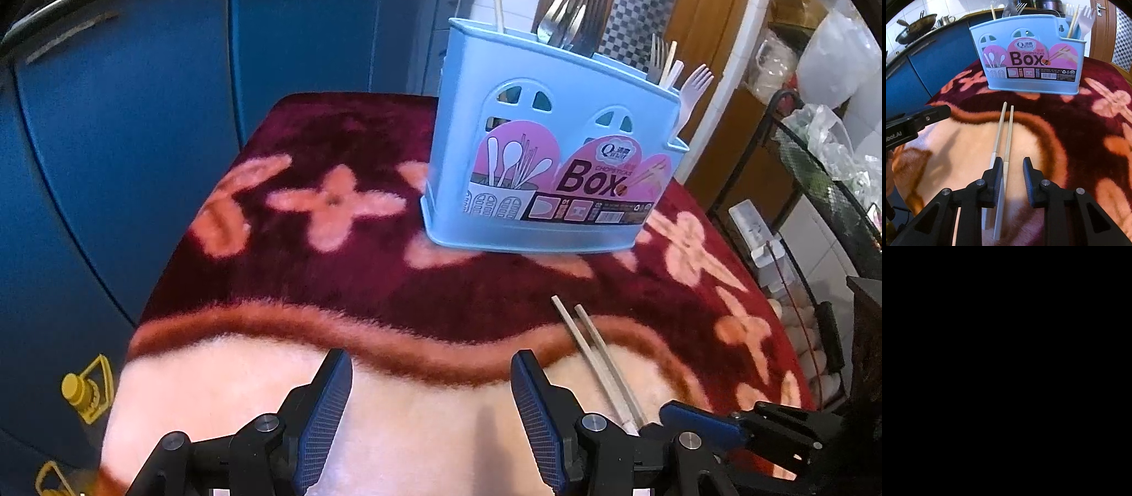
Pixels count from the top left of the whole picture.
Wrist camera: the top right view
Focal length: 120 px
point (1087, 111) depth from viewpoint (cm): 15.4
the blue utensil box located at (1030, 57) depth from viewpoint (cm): 15.9
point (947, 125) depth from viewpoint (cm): 18.3
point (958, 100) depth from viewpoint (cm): 23.0
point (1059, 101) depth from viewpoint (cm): 17.9
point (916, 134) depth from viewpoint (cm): 7.9
